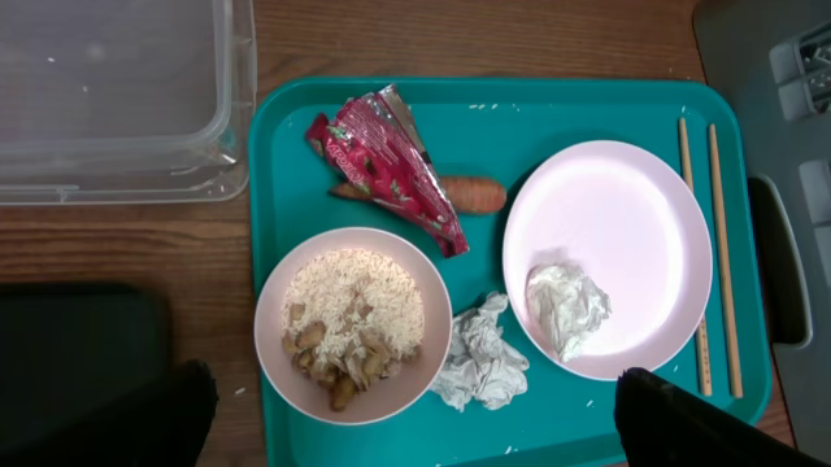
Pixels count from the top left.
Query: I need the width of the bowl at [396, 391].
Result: Maybe 4.7in.
